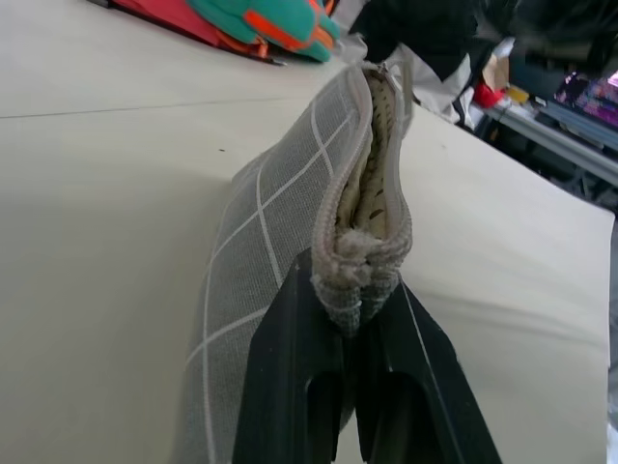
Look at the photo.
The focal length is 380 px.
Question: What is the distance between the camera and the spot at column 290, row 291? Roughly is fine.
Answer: 7 cm.

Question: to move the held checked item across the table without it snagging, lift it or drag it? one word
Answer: Lift

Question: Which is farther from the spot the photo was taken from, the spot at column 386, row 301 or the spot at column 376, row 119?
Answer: The spot at column 376, row 119.

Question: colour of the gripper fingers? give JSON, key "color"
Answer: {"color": "black"}

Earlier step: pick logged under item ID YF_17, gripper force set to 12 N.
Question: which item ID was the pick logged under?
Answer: Item ID YF_17

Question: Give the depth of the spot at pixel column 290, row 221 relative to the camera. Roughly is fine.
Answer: 12 cm.

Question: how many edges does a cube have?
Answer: 12 edges

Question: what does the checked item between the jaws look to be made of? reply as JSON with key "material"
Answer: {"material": "fabric"}

